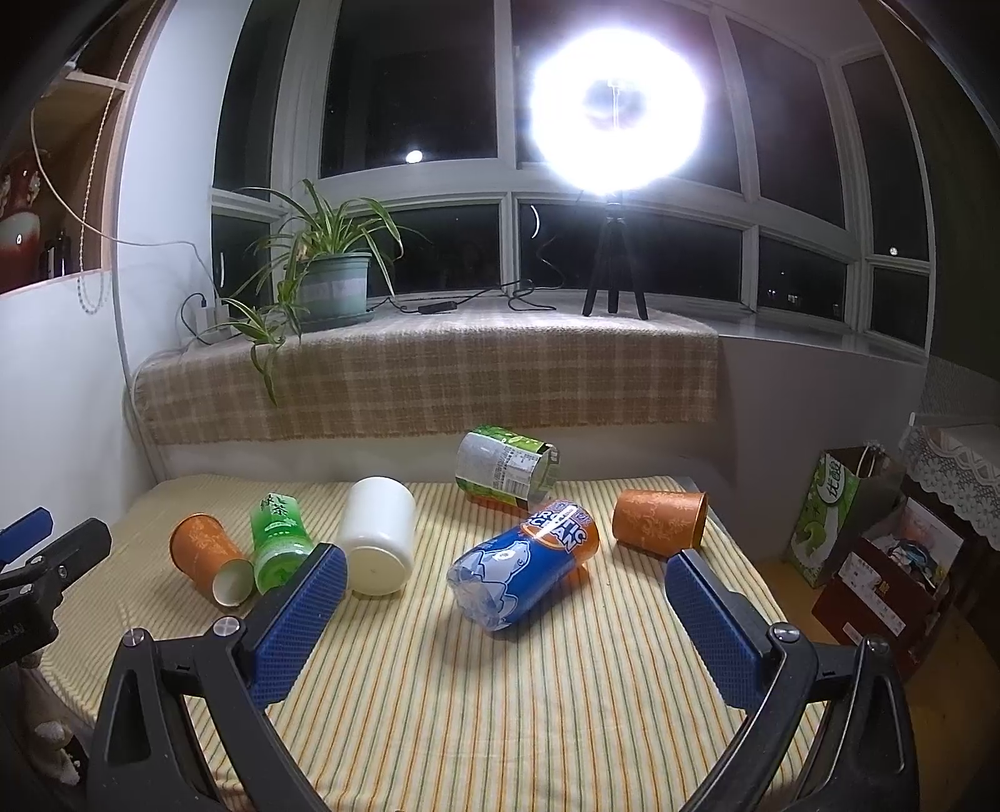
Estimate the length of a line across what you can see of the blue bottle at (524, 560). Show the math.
Real size ~ 6.1 cm
Endpoints: (506, 530), (546, 596)
Size in pixels = sqrt((546 - 506)**2 + (596 - 530)**2) = 77 px
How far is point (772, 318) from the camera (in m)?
1.18
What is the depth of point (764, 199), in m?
0.98
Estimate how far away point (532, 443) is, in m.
0.41
